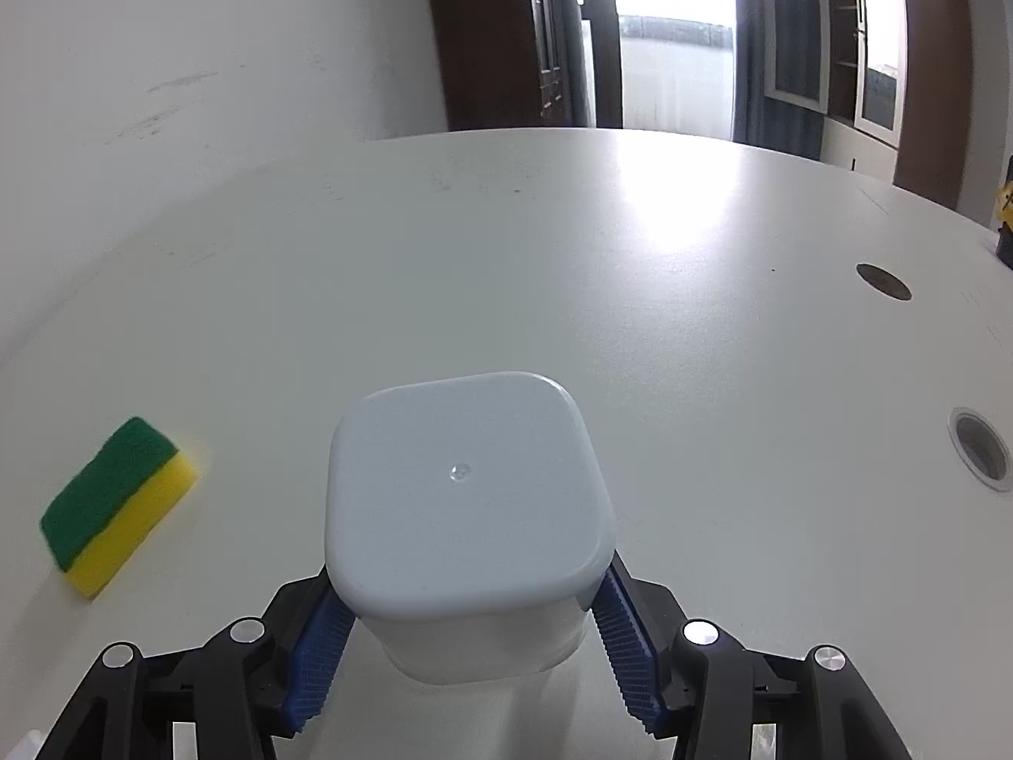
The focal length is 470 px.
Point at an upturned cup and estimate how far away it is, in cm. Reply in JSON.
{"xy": [467, 496], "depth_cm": 8.5}
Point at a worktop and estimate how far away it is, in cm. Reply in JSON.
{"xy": [554, 253], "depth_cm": 32.7}
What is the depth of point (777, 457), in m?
0.178
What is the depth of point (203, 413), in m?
0.250
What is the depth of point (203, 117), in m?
0.707
